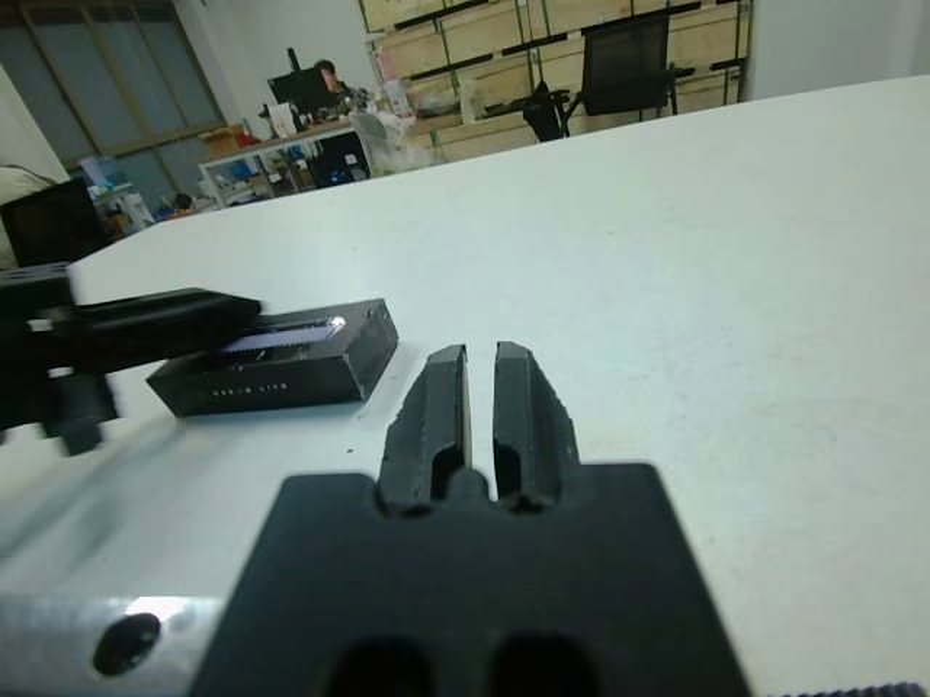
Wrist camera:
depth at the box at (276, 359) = 8 in
